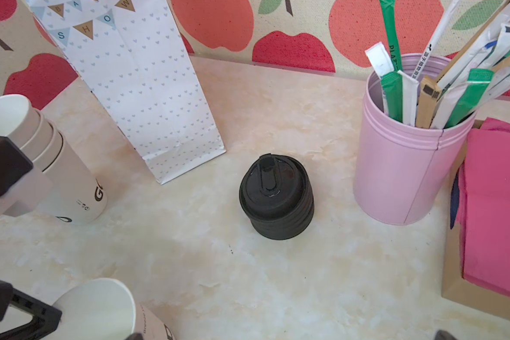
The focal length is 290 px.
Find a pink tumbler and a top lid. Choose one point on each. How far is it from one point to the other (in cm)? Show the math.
Pink tumbler: pixel (405, 156), depth ≈ 28.2 cm
Top lid: pixel (272, 181), depth ≈ 35.2 cm
Difference in the image plane ≈ 13.3 cm
Depth difference = 35.2 - 28.2 = 7.0 cm
Distance = sqrt(difference in the image plane^2 + depth difference^2) = sqrt(13.3^2 + 7.0^2) = 15.0 cm
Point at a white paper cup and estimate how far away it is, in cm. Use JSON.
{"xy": [6, 115], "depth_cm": 33.2}
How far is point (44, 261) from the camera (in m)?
0.40
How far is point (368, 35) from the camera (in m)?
0.52
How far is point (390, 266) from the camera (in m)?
0.35
